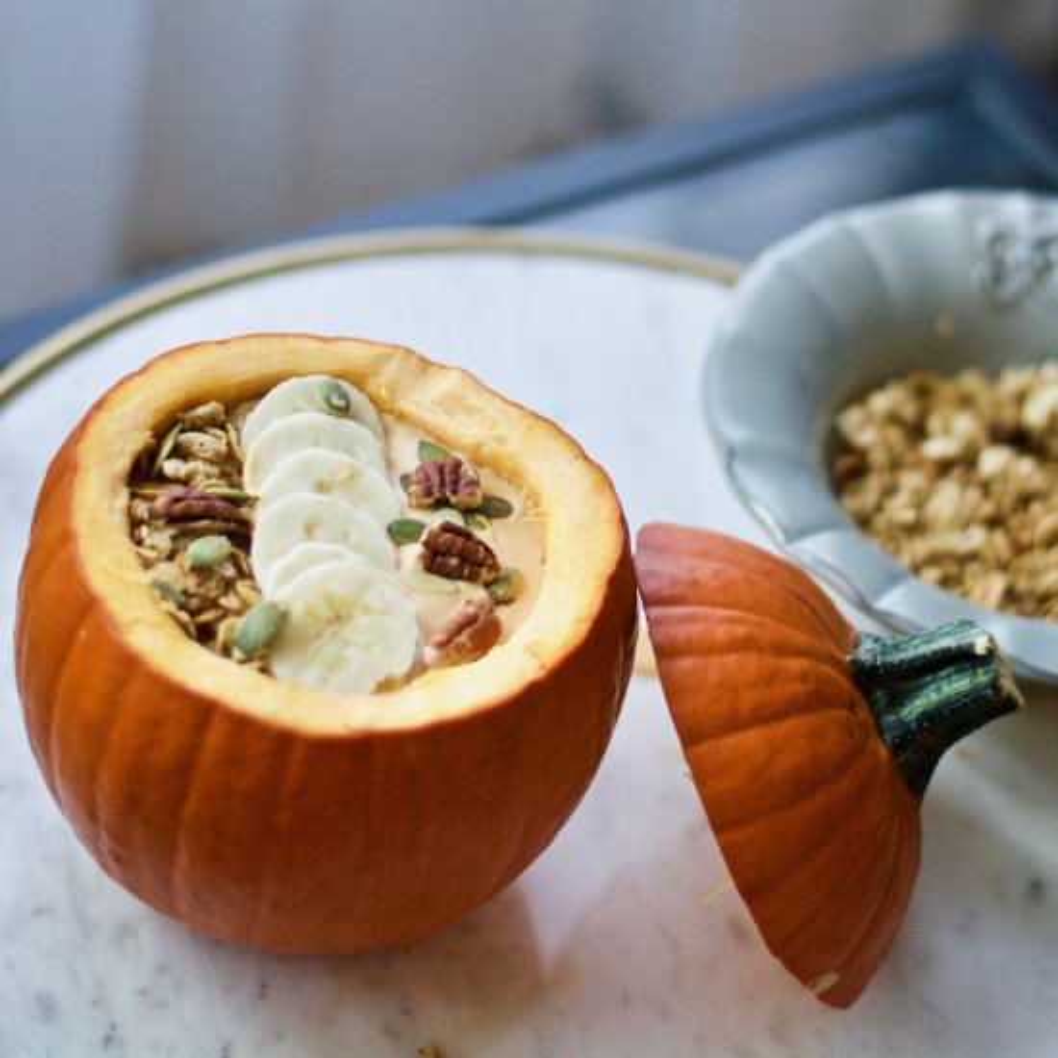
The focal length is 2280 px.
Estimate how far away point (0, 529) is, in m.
0.68
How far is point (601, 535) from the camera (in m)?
0.56
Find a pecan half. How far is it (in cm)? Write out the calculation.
Position in the image: (195, 506)
Edges: (154, 501), (249, 516)
Apparent span = √((249 − 154)² + (516 − 501)²) = 96 px
Actual span ≈ 2.3 cm
Depth = focal length × actual span ÷ apparent span = 2280 × 2.3 ÷ 96 = 54.6 cm
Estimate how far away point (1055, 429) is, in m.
0.74
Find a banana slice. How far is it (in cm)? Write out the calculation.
Position in the image: (345, 628)
Edges: (277, 639), (414, 618)
Apparent span = √((414 − 277)² + (639 − 618)²) = 139 px
Actual span ≈ 3.2 cm
Depth = focal length × actual span ÷ apparent span = 2280 × 3.2 ÷ 139 = 52.5 cm
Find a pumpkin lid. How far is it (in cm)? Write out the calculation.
Position in the image: (808, 743)
Edges: (724, 535), (885, 951)
Apparent span = √((885 − 724)² + (951 − 535)²) = 446 px
Actual span ≈ 11.2 cm
Depth = focal length × actual span ÷ apparent span = 2280 × 11.2 ÷ 446 = 57.3 cm
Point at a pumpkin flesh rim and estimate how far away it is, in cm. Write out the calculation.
Position in the image: (393, 397)
Edges: (74, 485), (620, 558)
Apparent span = √((620 − 74)² + (558 − 485)²) = 551 px
Actual span ≈ 13.4 cm
Depth = focal length × actual span ÷ apparent span = 2280 × 13.4 ÷ 551 = 55.4 cm
